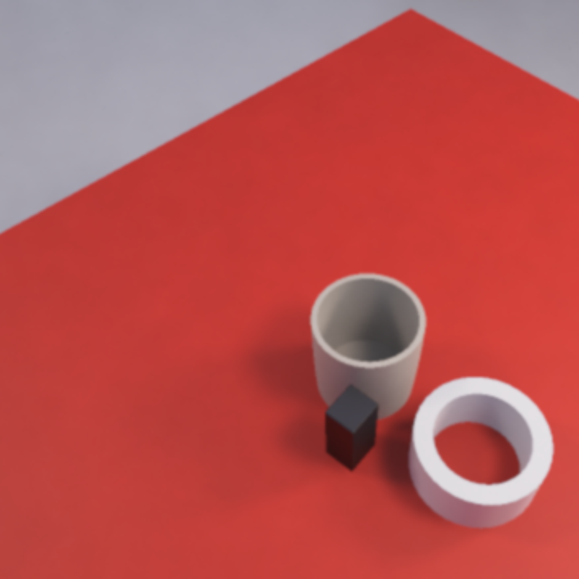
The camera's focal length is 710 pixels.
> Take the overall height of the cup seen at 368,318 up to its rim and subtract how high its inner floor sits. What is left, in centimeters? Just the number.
8.7
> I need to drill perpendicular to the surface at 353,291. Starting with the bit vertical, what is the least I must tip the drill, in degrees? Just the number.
90
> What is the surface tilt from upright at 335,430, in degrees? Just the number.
1
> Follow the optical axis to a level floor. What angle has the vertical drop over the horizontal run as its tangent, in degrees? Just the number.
52
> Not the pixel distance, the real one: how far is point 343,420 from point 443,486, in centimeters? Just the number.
8.6
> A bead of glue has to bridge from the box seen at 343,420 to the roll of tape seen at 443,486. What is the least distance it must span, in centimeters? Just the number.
2.9
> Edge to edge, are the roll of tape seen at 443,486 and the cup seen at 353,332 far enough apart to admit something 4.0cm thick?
no
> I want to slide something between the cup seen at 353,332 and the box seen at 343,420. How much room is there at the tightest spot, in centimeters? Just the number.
0.4
